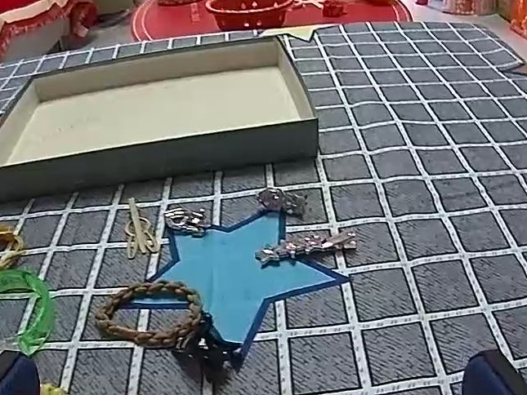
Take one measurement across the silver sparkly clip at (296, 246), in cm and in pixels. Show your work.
True size ~ 6.4 cm
Endpoints: (255, 254), (355, 237)
Apparent size = sqrt((355 - 255)**2 + (254 - 237)**2) = 101 px
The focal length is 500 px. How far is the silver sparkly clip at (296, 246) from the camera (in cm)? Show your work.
Distance = focal length * true size / apparent size = 500 * 6.4 / 101 = 31.7 cm
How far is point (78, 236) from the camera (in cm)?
34.6
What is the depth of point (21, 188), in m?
0.384
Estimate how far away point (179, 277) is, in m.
0.306
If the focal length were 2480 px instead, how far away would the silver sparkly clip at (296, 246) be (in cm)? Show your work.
Distance = focal length * true size / apparent size = 2480 * 6.4 / 101 = 157.1 cm
